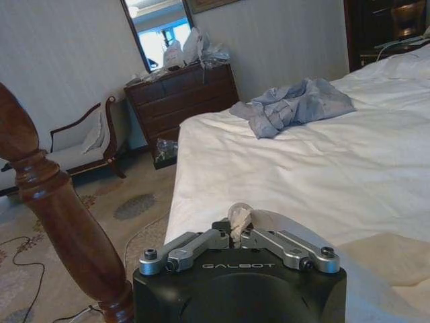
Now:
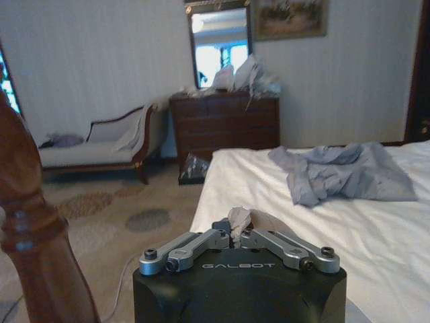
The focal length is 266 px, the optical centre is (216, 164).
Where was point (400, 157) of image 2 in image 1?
[341, 85]
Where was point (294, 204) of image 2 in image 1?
[258, 138]
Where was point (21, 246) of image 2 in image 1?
[36, 194]
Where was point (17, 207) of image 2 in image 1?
[25, 163]
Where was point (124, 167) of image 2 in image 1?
[98, 166]
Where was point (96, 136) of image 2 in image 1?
[60, 145]
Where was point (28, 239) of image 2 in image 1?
[41, 189]
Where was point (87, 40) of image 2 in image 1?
[20, 46]
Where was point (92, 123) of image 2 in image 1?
[52, 132]
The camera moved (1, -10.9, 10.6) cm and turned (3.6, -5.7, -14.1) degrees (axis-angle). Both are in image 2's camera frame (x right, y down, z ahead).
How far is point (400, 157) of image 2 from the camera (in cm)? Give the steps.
Same point in image 1: (341, 85)
Lens distortion: small
With the camera's turn undone = (341, 85) rotated by (-3.6, 5.7, 14.1) degrees = (387, 136)
Parallax in y = 136 − 157 = -21 px
Pixels from centre = 136 − 164 = -28 px
Depth = (focal length × move down − pixels from centre × move ahead) ÷ parallax = (266 × (-10.9) − (-28) × 10.6) ÷ (-21) = (-2899.4 − (-296.8)) ÷ (-21) = -2602.6 ÷ (-21) = 123.9 cm
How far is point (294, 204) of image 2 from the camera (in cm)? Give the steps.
Same point in image 1: (258, 138)
Lens distortion: small
With the camera's turn undone = (258, 138) rotated by (-3.6, 5.7, 14.1) degrees = (288, 169)
Parallax in y = 169 − 204 = -35 px
Pixels from centre = 169 − 164 = 5 px
Depth = (focal length × move down − pixels from centre × move ahead) ÷ parallax = (266 × (-10.9) − 5 × 10.6) ÷ (-35) = (-2899.4 − 53) ÷ (-35) = -2952.4 ÷ (-35) = 84.4 cm
